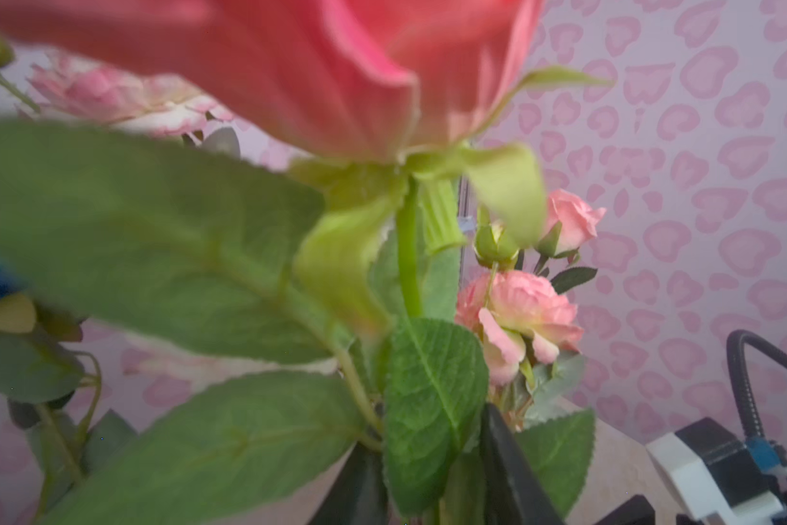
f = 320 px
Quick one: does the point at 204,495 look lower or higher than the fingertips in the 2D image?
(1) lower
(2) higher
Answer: (1) lower
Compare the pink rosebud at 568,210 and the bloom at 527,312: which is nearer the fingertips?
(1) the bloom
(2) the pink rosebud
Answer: (1) the bloom
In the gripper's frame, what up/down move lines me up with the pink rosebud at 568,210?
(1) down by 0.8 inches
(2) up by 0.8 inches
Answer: (1) down by 0.8 inches
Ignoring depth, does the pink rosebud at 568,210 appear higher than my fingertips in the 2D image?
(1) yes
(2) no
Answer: (1) yes
